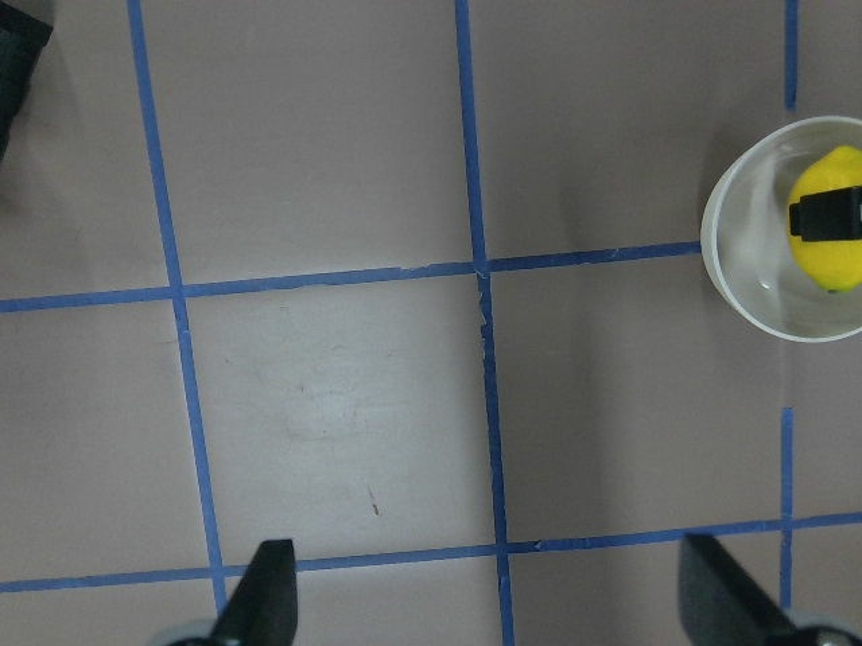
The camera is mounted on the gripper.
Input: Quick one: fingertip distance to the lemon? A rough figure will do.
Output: Looks like 15 in.
